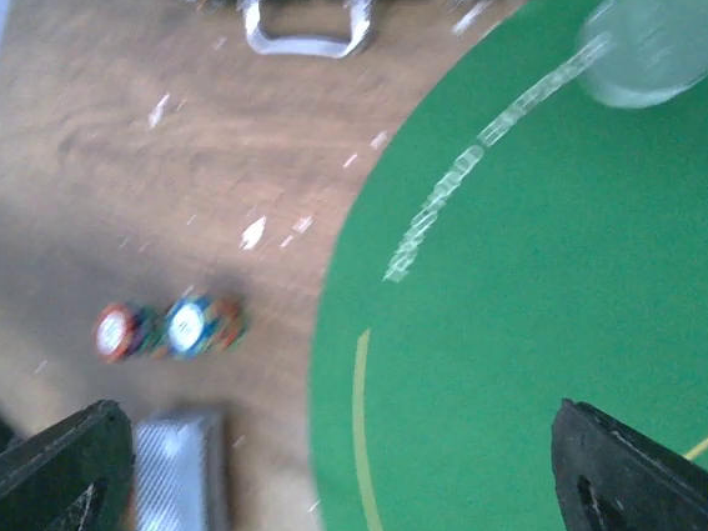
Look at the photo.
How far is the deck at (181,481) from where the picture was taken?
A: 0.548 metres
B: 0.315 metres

B: 0.315 metres

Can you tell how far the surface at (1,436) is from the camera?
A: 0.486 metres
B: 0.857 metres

A: 0.486 metres

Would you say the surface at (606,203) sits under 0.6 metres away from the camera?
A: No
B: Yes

B: Yes

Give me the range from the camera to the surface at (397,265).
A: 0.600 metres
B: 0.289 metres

B: 0.289 metres

